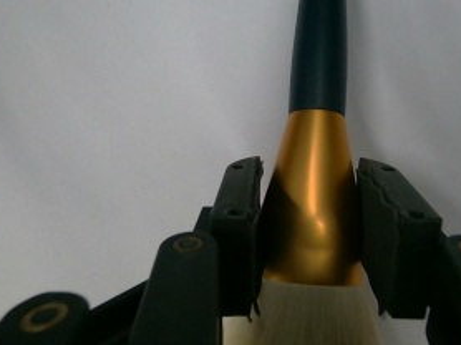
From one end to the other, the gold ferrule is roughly 0.040 m.
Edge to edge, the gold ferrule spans 0.022 m.
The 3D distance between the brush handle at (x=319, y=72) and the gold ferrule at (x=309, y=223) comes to 0.037 m.
